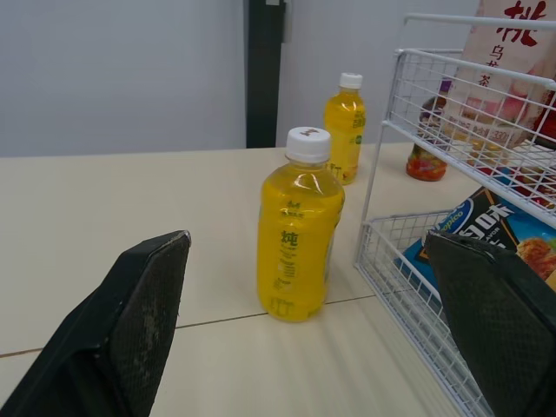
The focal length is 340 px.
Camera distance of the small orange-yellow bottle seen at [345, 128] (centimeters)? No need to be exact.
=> Estimated at 48 cm.
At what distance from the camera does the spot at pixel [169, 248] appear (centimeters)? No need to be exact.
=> I'd estimate 8 cm.
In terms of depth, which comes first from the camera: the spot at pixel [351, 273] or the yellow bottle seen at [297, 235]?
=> Closer: the yellow bottle seen at [297, 235]
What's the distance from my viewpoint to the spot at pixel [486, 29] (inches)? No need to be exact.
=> 9 in from the camera.
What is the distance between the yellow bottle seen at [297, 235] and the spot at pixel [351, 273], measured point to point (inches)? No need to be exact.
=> About 5 in, straight-line.
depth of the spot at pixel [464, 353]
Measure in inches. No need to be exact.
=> Somewhere near 3 in.
